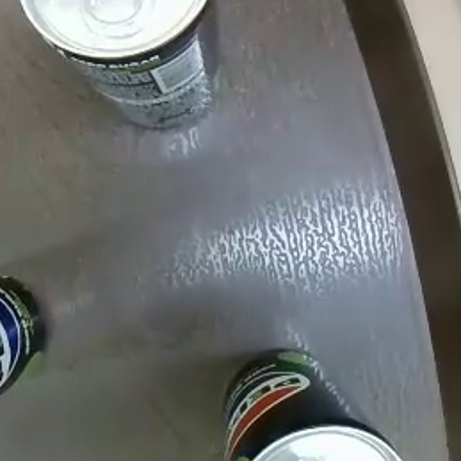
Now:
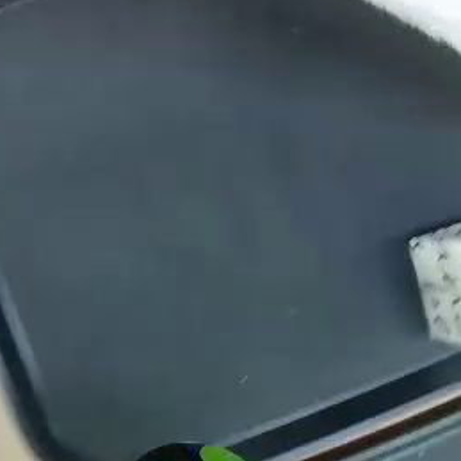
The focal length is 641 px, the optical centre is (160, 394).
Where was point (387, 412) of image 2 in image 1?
out of view
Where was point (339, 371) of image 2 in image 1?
out of view
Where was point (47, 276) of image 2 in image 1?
out of view
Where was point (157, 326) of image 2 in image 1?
out of view
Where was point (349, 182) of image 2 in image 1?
out of view
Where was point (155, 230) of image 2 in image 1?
out of view
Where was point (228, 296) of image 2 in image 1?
out of view
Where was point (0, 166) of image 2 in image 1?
out of view
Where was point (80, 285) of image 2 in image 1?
out of view
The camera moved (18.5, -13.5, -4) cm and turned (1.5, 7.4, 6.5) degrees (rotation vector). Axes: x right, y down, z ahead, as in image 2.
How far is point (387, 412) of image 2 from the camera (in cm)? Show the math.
Same point in image 1: out of view, so can't triangulate
Depth by eye ~ 32.2 cm
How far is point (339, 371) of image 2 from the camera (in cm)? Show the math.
Same point in image 1: out of view, so can't triangulate
Depth by eye ~ 31.5 cm
